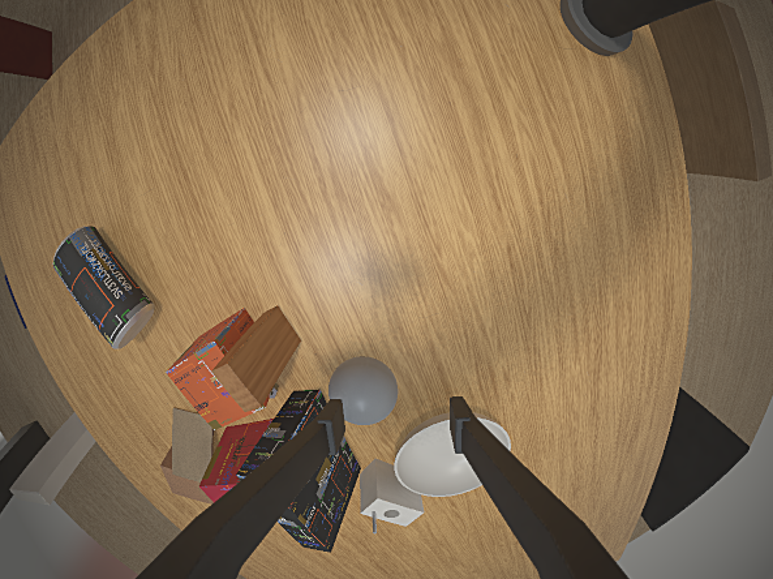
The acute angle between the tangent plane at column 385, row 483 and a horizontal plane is 90 deg.
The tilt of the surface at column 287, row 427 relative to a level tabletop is 90 deg.
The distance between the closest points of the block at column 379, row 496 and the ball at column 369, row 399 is 9.8 cm.
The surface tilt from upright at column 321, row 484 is 17 deg.
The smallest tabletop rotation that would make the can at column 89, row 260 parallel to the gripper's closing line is 53 deg.
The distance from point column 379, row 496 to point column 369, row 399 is 14.6 cm.
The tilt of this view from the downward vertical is 18 deg.
